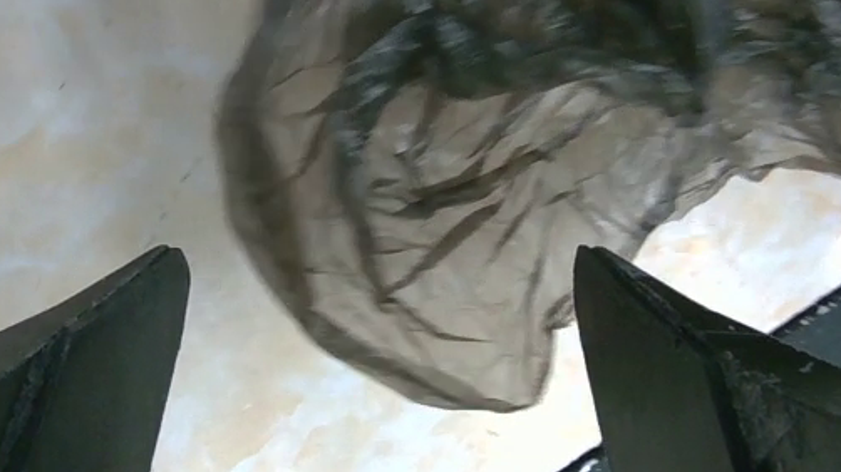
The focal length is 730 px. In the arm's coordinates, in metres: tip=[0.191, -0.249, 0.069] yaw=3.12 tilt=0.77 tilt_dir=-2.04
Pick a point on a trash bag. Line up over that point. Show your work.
Trash bag: pixel (483, 124)
Going straight down, the gripper lands at: (318, 218)
Offset right in the image ≈ 0.046 m
Offset up in the image ≈ 0.023 m
Image right, in the arm's axes = (cos(yaw), sin(yaw)) = (cos(3.12), sin(3.12)) = (-1.000, 0.022)
Image up, in the arm's axes = (-sin(yaw), cos(yaw)) = (-0.022, -1.000)
Move = offset right × image right + offset up × image up = 0.046 × (-1.000, 0.022) + 0.023 × (-0.022, -1.000) = (-0.047, -0.022) m
Goal = tip + move = (0.191, -0.249) + (-0.047, -0.022) = (0.144, -0.271) m
Distance to move = √((-0.047)² + (-0.022)²) = 0.052 m
Lined up to begin with (within 0.02 m)? 0.052 ≥ 0.02, so no
